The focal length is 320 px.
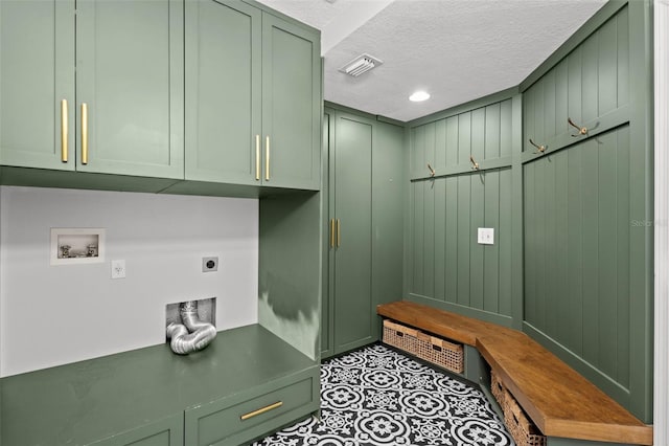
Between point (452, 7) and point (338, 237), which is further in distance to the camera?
point (338, 237)

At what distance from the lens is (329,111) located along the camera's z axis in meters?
2.67

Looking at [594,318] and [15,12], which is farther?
[594,318]

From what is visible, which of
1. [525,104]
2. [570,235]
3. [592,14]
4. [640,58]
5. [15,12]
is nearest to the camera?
[15,12]

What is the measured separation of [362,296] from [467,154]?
60.5 inches

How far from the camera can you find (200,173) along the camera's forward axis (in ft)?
4.98

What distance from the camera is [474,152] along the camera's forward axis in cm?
267

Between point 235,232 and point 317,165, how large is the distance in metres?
0.84

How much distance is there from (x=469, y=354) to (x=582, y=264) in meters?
0.97

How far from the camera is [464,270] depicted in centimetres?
275

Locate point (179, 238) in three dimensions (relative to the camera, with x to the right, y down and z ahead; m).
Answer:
(-1.00, 0.10, 2.07)

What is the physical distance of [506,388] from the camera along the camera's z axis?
1.86 metres

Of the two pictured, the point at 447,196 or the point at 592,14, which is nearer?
the point at 592,14

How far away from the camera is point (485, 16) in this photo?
1.60m

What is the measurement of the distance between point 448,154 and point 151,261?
2466 mm

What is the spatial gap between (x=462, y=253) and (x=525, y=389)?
130 cm

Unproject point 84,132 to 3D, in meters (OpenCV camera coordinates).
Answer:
(-0.97, -0.35, 1.24)

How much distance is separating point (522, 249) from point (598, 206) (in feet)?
2.52

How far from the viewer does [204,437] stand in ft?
4.85

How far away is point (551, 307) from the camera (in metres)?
2.05

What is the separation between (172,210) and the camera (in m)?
2.05

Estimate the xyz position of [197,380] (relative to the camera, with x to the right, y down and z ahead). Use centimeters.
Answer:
(-70, 80, 163)

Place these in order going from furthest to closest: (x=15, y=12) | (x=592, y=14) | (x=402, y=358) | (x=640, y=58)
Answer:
(x=402, y=358) → (x=592, y=14) → (x=640, y=58) → (x=15, y=12)
